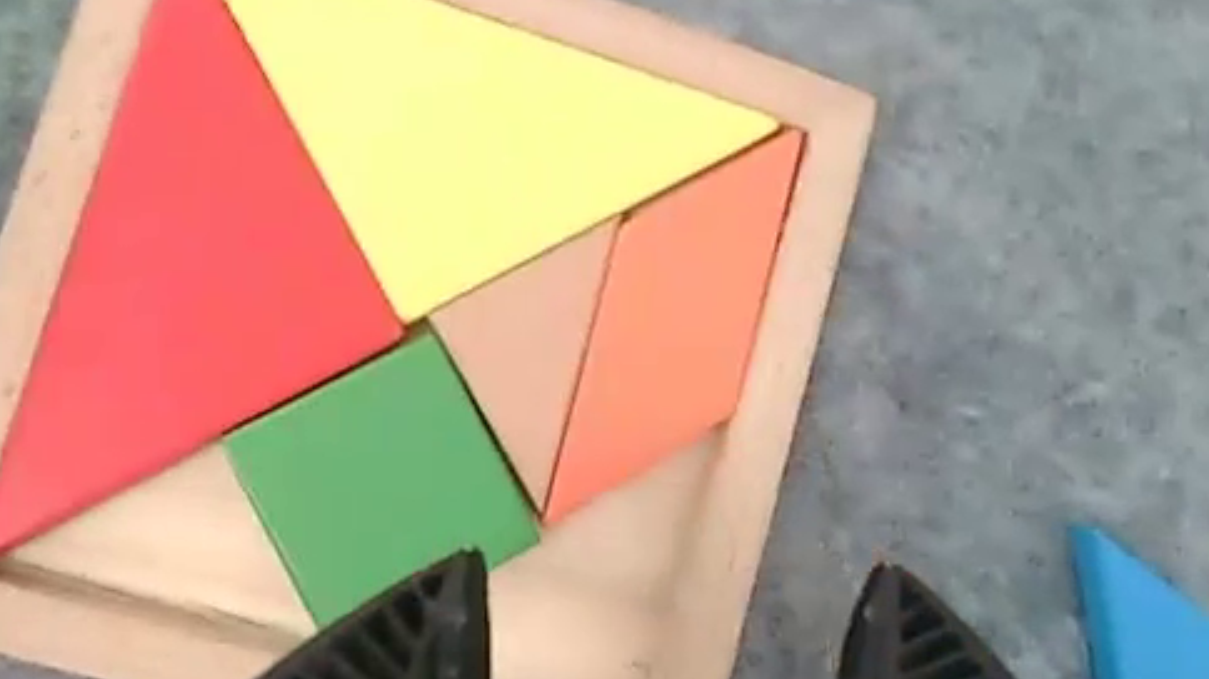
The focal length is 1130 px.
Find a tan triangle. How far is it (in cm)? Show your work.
Pixel: (530, 350)
Opposite edges: (434, 326), (579, 363)
Size in pixels = sqrt((579 - 434)^2 + (363 - 326)^2) = 150 px
Actual size: about 2.4 cm
Distance = focal length * actual size / size in pixels = 1130 * 2.4 / 150 = 18.1 cm
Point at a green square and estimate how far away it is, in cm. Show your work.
Pixel: (370, 468)
Opposite edges: (275, 550), (488, 430)
Size in pixels = sqrt((488 - 275)^2 + (550 - 430)^2) = 244 px
Actual size: about 3.7 cm
Distance = focal length * actual size / size in pixels = 1130 * 3.7 / 244 = 17.1 cm
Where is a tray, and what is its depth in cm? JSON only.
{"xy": [813, 303], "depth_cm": 18.7}
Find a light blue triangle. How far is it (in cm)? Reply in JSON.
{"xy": [1162, 652], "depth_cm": 19.0}
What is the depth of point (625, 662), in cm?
18.3
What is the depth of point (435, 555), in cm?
17.3
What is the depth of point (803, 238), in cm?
18.7
